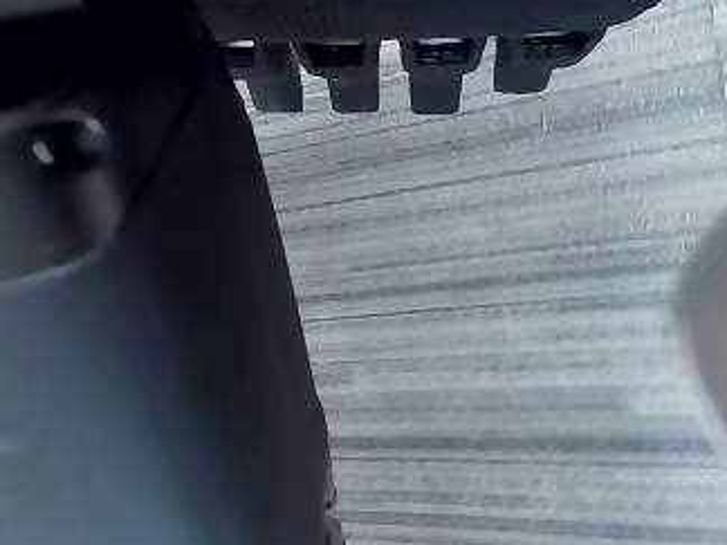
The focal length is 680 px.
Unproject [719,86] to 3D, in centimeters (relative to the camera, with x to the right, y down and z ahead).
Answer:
(28.3, -14.8, 52.7)

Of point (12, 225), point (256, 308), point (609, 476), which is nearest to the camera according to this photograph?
point (12, 225)

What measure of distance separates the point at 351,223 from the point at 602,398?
273mm

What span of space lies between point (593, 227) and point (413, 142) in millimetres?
180

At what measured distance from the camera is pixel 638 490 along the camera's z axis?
1.866ft

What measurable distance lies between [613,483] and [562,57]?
0.55 meters

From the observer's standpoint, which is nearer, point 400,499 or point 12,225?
point 12,225

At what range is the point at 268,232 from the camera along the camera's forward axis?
74mm

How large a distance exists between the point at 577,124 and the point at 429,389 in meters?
0.27

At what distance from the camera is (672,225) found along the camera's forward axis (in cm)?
54.7

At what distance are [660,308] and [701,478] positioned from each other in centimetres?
13.4

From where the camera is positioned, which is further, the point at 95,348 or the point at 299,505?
the point at 299,505

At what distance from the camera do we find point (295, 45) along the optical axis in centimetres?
9.9

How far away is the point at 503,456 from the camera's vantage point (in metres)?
0.61

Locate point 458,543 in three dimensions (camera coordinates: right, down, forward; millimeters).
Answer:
(85, 241, 633)

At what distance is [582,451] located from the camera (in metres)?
0.58

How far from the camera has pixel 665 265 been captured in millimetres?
551

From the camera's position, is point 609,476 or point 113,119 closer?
point 113,119

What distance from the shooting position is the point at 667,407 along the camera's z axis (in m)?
0.56

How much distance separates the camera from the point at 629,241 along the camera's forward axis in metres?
0.56

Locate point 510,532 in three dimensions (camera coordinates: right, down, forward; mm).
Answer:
(127, 223, 613)

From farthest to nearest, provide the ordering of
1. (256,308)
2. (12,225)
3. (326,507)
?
1. (326,507)
2. (256,308)
3. (12,225)
